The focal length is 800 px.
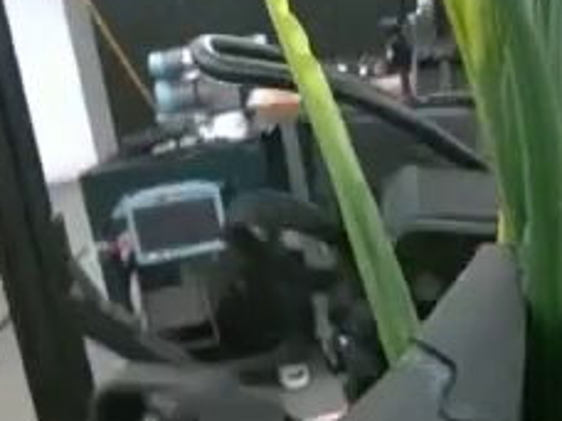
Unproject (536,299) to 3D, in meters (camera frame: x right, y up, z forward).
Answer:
(0.029, -0.010, 0.088)

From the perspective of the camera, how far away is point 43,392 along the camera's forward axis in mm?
663

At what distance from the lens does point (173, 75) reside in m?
2.740

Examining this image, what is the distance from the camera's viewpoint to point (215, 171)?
269.1cm

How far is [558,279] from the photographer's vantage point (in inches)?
3.35

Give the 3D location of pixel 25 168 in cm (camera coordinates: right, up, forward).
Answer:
(-17.8, 3.3, 62.9)

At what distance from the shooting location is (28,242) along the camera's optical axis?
0.635 m

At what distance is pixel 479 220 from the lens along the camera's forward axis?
0.257 metres

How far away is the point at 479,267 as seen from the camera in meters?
0.095

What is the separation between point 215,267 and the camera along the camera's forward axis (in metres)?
2.791

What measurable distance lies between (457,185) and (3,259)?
0.447 metres

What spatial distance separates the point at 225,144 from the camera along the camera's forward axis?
2.669 metres

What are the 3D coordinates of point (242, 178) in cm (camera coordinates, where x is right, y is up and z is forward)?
(-10.9, 10.9, 269.3)
